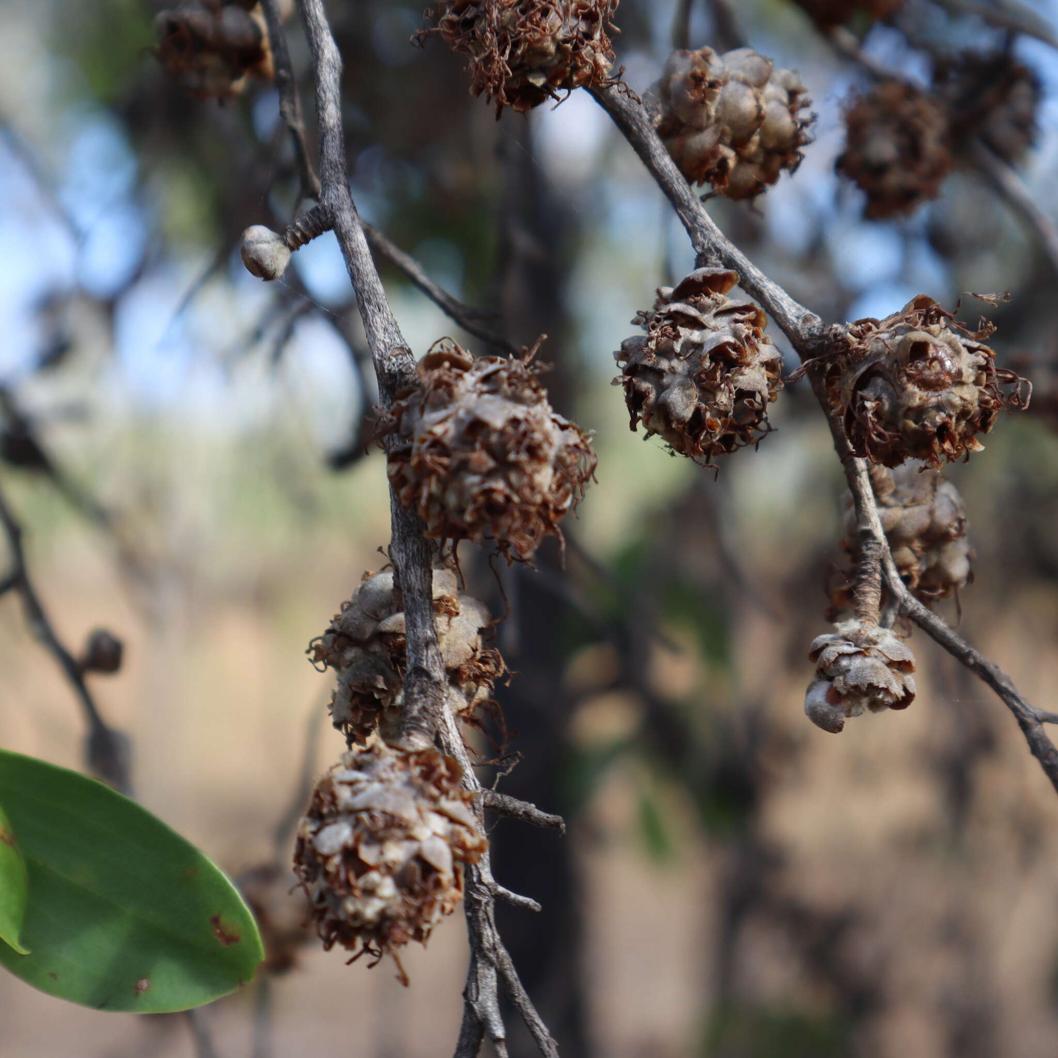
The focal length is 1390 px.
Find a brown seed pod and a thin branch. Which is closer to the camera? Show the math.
Brown seed pod: pixel (385, 849), depth ~ 12.2 cm
Thin branch: pixel (707, 228), depth ~ 15.6 cm
Comparison: 12.2 < 15.6
Answer: brown seed pod
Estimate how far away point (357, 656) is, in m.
0.155
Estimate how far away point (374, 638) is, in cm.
15.4
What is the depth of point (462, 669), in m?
0.153
